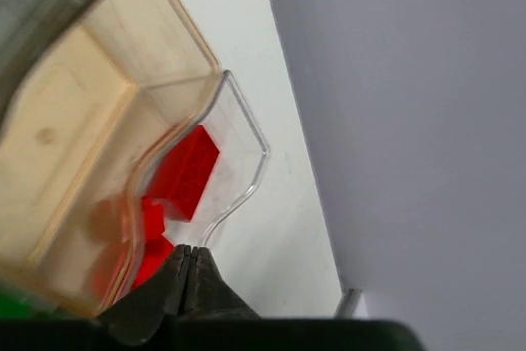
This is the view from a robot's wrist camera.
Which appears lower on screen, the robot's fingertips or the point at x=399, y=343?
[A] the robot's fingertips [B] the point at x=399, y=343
[B]
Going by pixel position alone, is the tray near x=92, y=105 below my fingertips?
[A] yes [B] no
[B]
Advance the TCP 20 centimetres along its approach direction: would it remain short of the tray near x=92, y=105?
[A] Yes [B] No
[B]
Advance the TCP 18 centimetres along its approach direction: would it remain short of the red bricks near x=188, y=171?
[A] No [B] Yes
[A]
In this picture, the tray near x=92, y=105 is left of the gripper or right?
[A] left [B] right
[A]
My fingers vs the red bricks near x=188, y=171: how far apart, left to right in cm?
left 0.8 centimetres
